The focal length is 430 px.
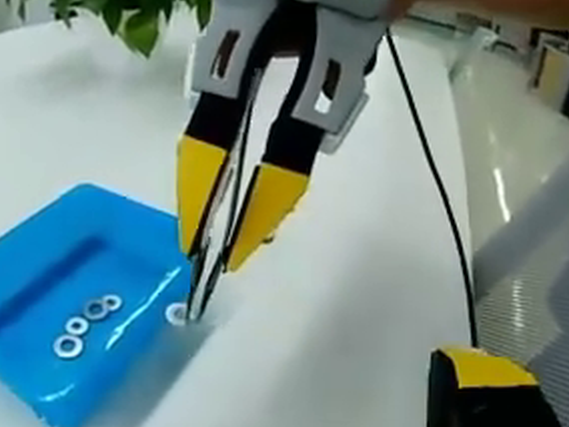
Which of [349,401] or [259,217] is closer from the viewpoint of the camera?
[259,217]

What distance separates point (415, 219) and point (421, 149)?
0.21m

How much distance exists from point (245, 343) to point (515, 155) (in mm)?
3282

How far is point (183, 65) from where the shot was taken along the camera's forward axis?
2.644 ft

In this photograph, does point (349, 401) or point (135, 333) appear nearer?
point (135, 333)

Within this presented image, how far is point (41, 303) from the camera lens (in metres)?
0.26

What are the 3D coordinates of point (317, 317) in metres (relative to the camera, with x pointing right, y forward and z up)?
(0.027, 0.316, -0.079)

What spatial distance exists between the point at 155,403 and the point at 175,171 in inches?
11.16

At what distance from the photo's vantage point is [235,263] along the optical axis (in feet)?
0.55

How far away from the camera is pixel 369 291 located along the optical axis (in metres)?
0.35

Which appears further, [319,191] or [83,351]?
[319,191]

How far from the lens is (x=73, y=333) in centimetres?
24.8

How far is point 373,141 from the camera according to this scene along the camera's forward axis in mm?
618

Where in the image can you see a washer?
[175,313]

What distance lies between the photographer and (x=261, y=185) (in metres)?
0.17

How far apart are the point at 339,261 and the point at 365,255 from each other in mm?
30

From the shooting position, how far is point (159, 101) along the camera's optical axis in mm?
619

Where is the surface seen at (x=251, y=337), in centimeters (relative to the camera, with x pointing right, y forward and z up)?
(-2.1, 28.8, -8.7)
